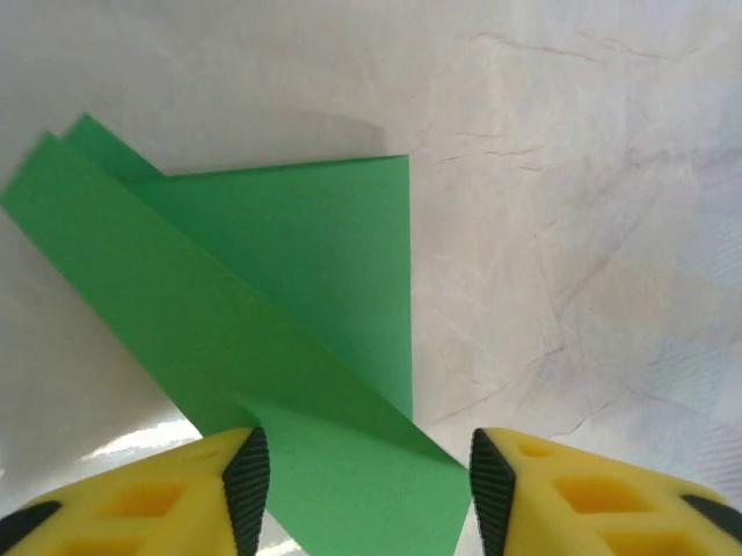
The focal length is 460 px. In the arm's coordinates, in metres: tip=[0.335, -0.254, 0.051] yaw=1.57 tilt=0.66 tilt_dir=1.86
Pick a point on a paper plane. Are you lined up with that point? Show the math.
Paper plane: at (291, 301)
Where the gripper would land if lowered straight down: (359, 443)
Gap right in the image ~ -0.003 m
Gap up in the image ~ 0.026 m
Image right, in the arm's axes = (cos(yaw), sin(yaw)) = (cos(1.57), sin(1.57)) = (0.001, 1.000)
Image up, in the arm's axes = (-sin(yaw), cos(yaw)) = (-1.000, 0.001)
Move = gap right * image right + gap up * image up = -0.003 * (0.001, 1.000) + 0.026 * (-1.000, 0.001) = (-0.026, -0.003) m
New position = tip + move = (0.335, -0.254) + (-0.026, -0.003) = (0.309, -0.257) m
Length of the move = sqrt((-0.026)**2 + (-0.003)**2) = 0.026 m
Lined up (within 0.02 m)? 0.026 >= 0.02, so no
